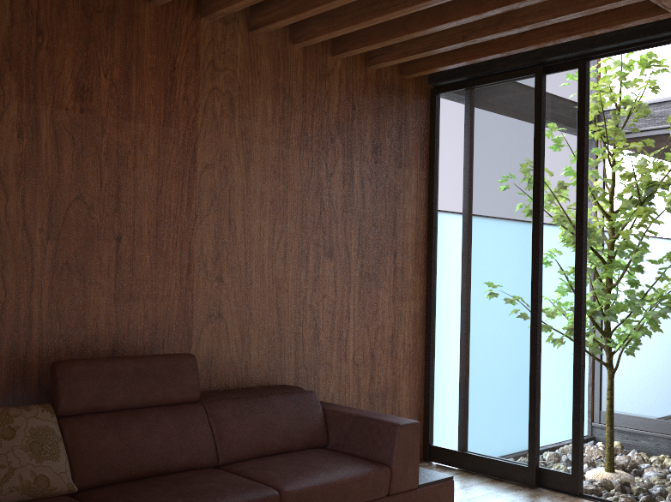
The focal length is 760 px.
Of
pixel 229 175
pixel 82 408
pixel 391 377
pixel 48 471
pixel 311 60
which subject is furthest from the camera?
pixel 391 377

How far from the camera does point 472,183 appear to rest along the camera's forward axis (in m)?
4.46

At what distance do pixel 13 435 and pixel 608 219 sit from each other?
149 inches

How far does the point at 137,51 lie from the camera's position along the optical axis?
331 cm

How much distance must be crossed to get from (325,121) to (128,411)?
1.90m

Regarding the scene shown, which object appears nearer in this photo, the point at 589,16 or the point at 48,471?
the point at 48,471

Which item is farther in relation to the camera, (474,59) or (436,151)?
(436,151)

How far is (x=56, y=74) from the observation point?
3.05 m

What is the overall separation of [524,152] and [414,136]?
0.69m

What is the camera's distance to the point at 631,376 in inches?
230

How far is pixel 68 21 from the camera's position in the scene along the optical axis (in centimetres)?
309

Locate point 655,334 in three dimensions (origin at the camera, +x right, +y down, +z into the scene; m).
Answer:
(2.39, 0.62, 5.73)

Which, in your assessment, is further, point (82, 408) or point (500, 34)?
point (500, 34)

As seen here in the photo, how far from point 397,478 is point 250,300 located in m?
1.10

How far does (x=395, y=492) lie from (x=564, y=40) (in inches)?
90.8

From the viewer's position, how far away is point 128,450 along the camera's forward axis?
286 cm

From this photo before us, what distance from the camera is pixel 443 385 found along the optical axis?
4.54m

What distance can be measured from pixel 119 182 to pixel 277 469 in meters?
1.38

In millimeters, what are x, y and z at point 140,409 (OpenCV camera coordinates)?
(-779, 635, 3005)

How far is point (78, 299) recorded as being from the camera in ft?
10.2

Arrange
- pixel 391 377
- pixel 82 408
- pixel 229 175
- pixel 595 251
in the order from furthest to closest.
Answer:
pixel 595 251 > pixel 391 377 > pixel 229 175 > pixel 82 408

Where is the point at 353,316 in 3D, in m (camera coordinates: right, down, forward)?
(0.10, 0.36, 4.21)

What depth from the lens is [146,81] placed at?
3334 mm
